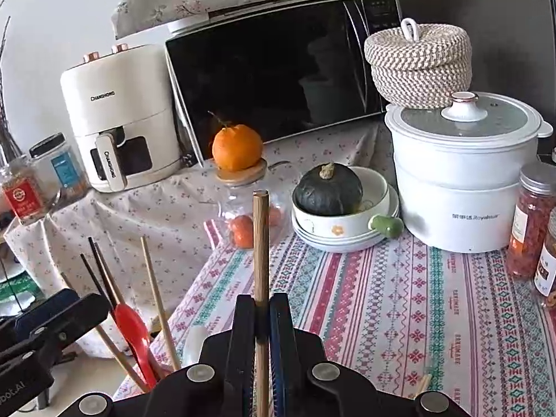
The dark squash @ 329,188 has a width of 10 cm.
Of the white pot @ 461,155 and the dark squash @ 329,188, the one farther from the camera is the dark squash.
